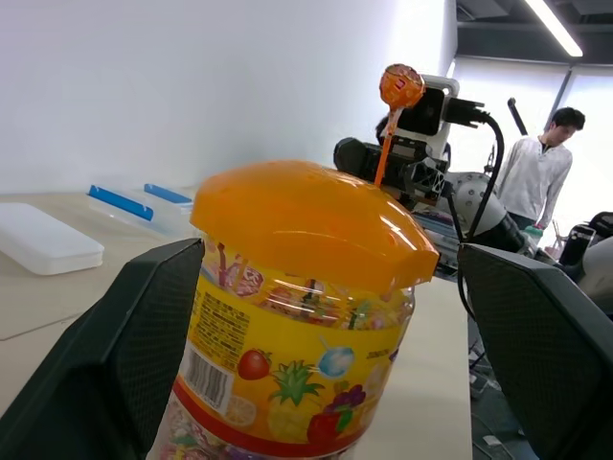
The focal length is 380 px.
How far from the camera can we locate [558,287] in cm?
6.8

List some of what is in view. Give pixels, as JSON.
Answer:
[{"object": "light shirt", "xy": [542, 173]}]

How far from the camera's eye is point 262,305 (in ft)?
0.457

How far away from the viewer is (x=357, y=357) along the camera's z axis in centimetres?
14.6

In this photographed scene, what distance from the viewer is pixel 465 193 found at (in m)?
0.399

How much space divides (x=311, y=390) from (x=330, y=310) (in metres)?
0.033

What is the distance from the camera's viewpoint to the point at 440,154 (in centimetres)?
32.5

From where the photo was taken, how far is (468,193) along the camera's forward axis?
1.313 ft

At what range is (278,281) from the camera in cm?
13.8

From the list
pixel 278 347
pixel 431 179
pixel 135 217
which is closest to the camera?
pixel 278 347

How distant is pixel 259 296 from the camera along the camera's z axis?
13.9 cm

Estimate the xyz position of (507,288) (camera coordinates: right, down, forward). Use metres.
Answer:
(0.042, 0.012, 0.079)

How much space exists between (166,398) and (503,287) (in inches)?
2.87

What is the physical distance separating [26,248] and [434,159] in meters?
0.449

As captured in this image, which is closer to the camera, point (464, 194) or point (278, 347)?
point (278, 347)

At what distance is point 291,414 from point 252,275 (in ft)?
0.188

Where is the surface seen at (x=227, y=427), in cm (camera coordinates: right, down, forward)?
(-3.2, 7.9, 15.2)

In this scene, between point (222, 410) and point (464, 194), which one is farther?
point (464, 194)
